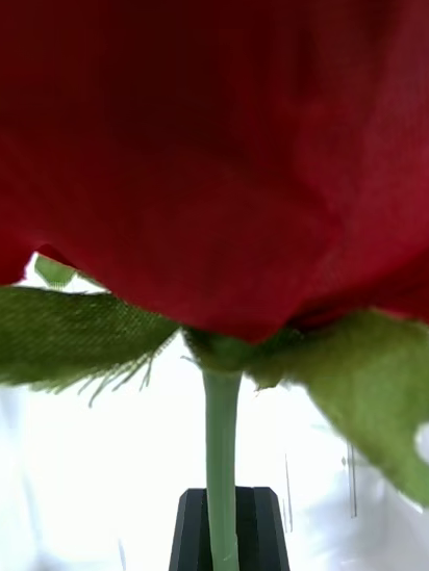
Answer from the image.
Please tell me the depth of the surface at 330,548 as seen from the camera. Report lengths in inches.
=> 10.6 inches
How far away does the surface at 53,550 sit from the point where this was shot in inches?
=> 9.4 inches
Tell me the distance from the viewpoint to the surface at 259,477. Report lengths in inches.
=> 10.0 inches
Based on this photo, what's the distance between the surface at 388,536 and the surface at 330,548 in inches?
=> 1.6 inches
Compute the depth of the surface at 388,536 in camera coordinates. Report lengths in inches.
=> 10.6 inches
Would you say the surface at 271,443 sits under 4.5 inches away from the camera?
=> nope
